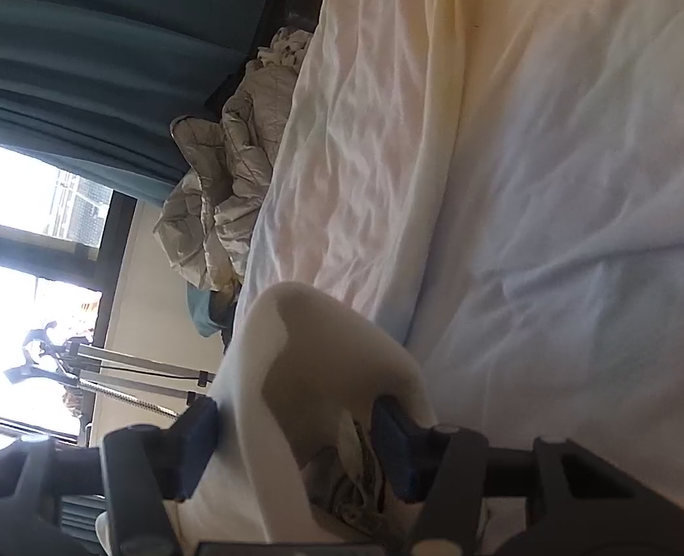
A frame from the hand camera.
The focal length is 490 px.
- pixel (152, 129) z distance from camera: 147 cm
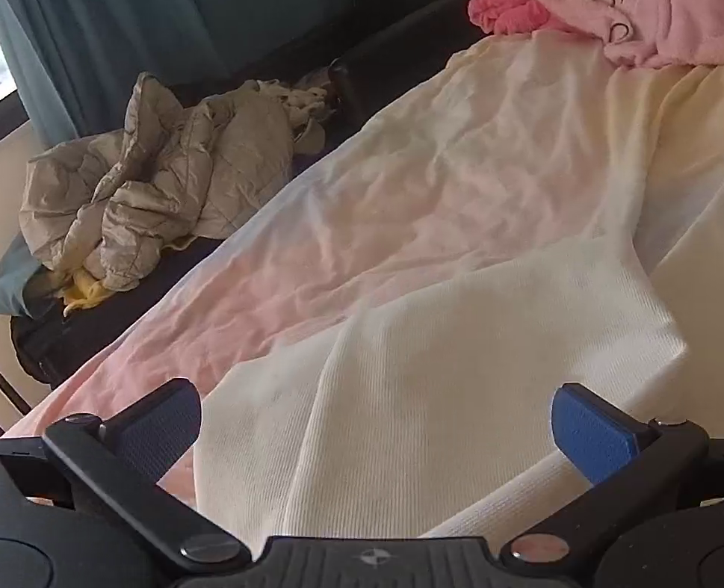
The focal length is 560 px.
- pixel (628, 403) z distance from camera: 17 cm
